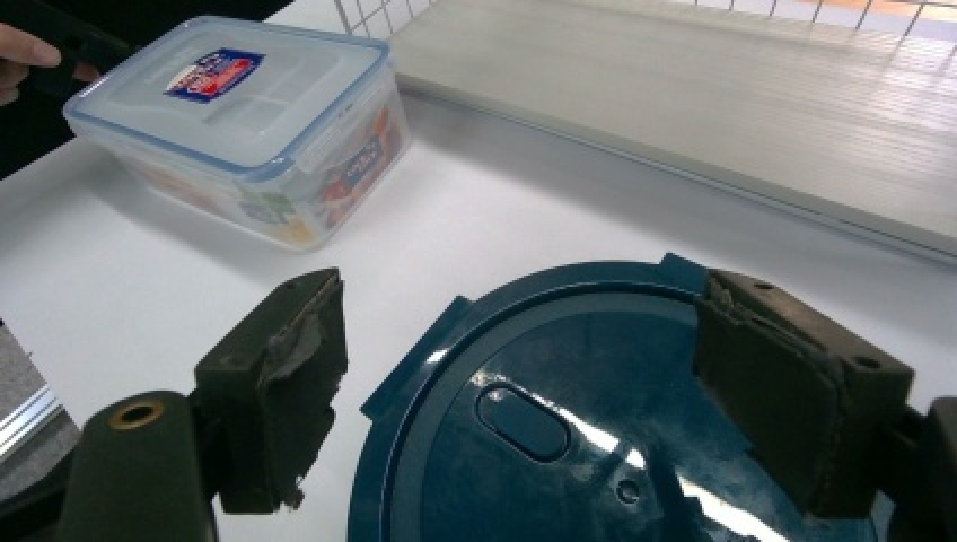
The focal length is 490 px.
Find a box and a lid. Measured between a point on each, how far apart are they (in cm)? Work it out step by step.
Box: at (247, 114), depth ≈ 25.9 cm
Lid: at (224, 95), depth ≈ 27.3 cm
Difference across the image ≈ 2.5 cm
Depth difference = 27.3 - 25.9 = 1.4 cm
Total distance = √(difference across the image² + depth difference²) = √(2.5² + 1.4²) = 2.9 cm
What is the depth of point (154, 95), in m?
0.287
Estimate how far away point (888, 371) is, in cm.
6.3
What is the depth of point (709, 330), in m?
0.094
